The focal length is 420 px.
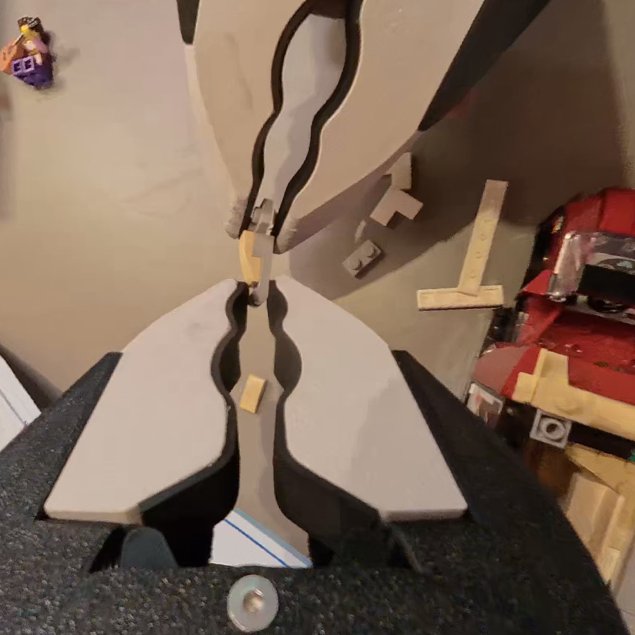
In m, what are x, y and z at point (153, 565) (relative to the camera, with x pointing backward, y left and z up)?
(-0.054, 0.022, -0.033)

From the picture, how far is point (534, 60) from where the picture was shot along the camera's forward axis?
0.620ft

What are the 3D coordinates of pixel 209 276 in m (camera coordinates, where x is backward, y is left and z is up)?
(-0.209, 0.057, 0.020)

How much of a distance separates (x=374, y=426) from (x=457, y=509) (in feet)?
0.06

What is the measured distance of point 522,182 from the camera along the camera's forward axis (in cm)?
18.7

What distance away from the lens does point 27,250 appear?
0.23 metres

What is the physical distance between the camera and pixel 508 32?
4.19 inches

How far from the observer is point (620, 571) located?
156 mm

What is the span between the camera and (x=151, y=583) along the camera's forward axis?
49 mm

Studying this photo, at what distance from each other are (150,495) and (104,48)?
0.26 m

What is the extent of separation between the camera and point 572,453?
159 millimetres

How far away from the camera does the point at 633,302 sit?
0.12m

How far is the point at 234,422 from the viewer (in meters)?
0.08

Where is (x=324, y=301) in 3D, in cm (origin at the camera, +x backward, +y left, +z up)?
(-11.4, 0.0, 0.4)
